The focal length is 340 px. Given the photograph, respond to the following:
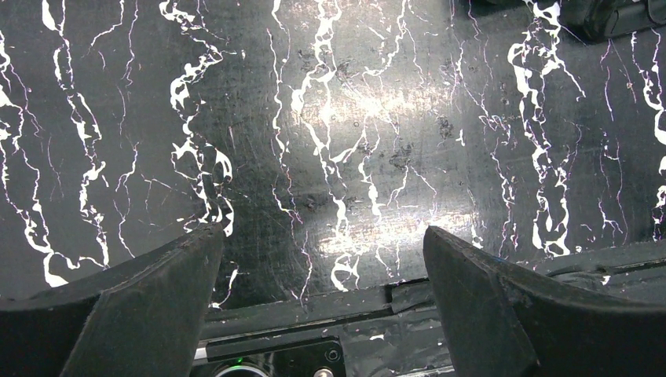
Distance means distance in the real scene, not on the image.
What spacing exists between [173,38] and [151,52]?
0.90 inches

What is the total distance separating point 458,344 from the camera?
0.367 feet

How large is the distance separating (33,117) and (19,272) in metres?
0.14

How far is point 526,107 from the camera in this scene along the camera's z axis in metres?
0.33

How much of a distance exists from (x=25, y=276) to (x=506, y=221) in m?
0.45

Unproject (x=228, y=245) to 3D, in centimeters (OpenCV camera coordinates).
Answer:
(-9.2, 5.0, 31.5)

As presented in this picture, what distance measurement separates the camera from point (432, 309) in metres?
0.34

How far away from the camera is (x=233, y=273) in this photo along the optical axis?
1.041 feet

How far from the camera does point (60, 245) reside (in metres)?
0.30

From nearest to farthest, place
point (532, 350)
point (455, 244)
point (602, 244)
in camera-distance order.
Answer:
point (532, 350) → point (455, 244) → point (602, 244)

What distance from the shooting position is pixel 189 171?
30.9cm

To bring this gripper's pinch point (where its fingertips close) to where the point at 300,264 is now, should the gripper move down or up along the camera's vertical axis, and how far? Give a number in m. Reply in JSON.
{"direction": "down", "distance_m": 0.051}

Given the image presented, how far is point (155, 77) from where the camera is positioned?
301 mm

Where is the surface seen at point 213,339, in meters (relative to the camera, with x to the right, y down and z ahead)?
(-0.109, 0.143, 0.325)

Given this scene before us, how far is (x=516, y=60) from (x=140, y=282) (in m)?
0.37

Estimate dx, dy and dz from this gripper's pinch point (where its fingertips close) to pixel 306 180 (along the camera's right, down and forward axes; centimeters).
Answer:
(-1.6, -2.8, 16.8)

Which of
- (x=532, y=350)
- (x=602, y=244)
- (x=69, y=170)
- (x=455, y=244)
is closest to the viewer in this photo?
(x=532, y=350)

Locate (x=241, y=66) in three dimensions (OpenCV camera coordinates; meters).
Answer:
(-0.077, -0.114, 0.307)

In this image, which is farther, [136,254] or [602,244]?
[602,244]

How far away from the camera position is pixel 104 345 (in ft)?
0.23

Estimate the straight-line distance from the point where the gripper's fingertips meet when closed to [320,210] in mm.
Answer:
171

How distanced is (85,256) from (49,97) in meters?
0.14

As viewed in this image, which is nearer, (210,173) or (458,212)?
(210,173)

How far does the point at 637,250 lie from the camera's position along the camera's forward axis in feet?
1.15

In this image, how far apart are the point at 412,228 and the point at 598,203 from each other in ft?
0.65

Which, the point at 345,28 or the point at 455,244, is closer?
the point at 455,244

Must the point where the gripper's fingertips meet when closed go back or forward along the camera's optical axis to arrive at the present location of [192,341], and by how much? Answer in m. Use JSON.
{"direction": "back", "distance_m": 0.031}
